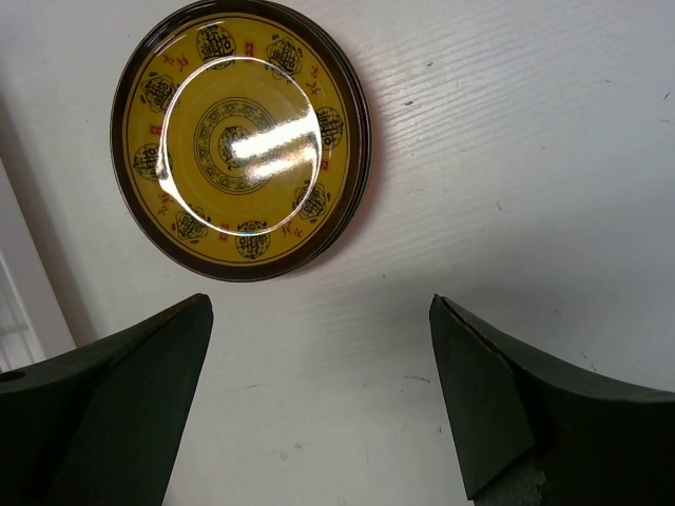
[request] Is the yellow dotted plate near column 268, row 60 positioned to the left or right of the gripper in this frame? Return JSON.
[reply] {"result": "left"}
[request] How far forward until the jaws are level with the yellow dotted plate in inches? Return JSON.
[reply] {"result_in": 5.7}
